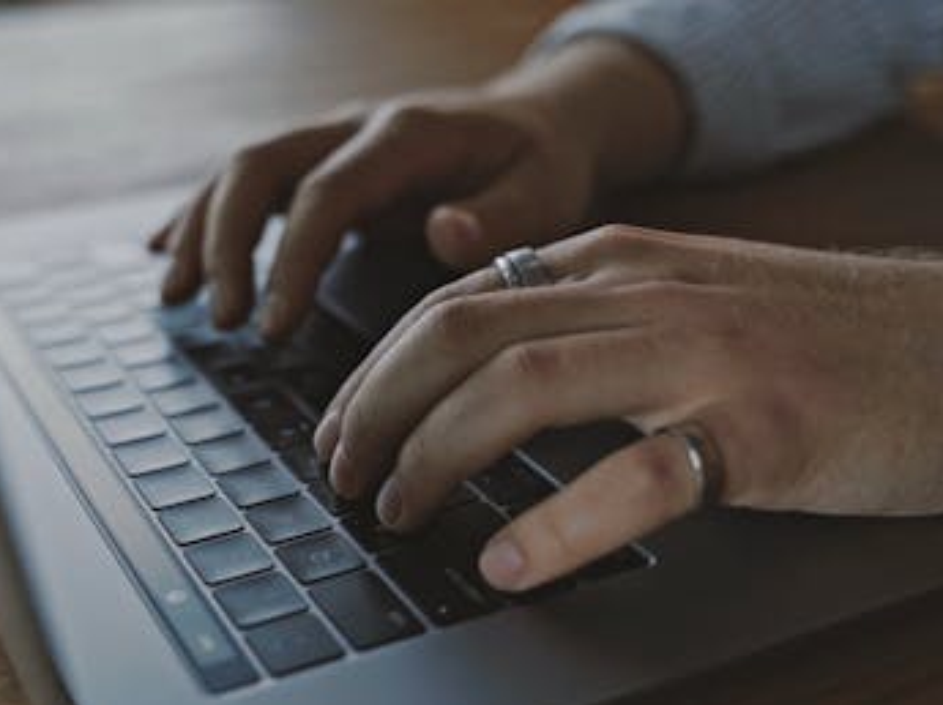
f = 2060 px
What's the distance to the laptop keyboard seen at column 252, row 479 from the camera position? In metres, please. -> ~0.629 metres
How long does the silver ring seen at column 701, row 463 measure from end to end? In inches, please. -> ~0.9 inches
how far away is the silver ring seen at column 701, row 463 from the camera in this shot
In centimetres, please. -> ~57.4 centimetres
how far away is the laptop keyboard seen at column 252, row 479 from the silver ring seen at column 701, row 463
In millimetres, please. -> ~139 millimetres
